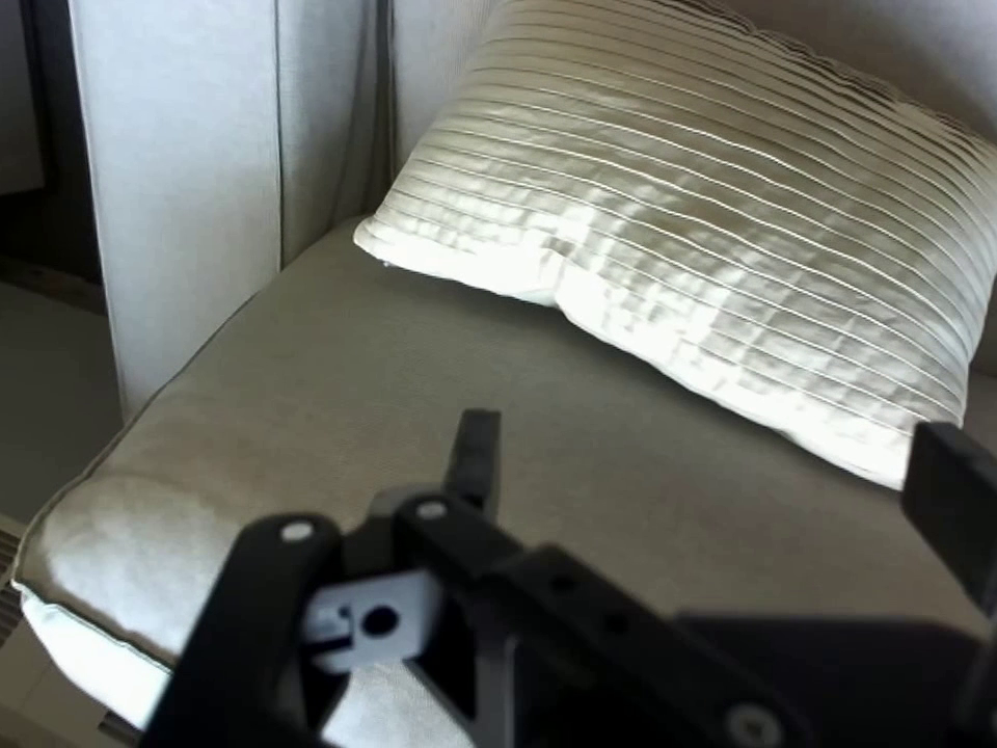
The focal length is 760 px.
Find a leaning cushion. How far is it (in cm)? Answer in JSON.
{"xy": [706, 229], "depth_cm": 44.3}
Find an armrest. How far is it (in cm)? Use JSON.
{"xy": [176, 157], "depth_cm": 67.1}
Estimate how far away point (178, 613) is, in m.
0.428
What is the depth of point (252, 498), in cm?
44.5
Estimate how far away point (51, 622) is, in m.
0.455
